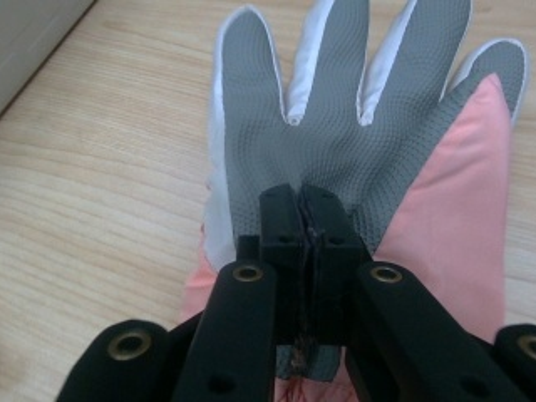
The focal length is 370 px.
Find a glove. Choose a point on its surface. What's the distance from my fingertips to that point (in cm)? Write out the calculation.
Where the fingertips would meet: pixel (287, 222), depth ~ 11.2 cm
Glove: pixel (391, 138), depth ~ 16.4 cm
Ahead = object depth - fingertip depth = 16.4 - 11.2 = 5.2 cm
Right of the fingertips ~ 5.1 cm
Down from the fingertips ~ -3.5 cm
Straight-line distance = sqrt(ahead**2 + right**2 + down**2) = sqrt(5.2**2 + 5.1**2 + (-3.5)**2) = 8.1 cm
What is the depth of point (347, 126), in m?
0.167
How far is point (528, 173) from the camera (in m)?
0.162
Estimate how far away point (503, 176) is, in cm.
14.0
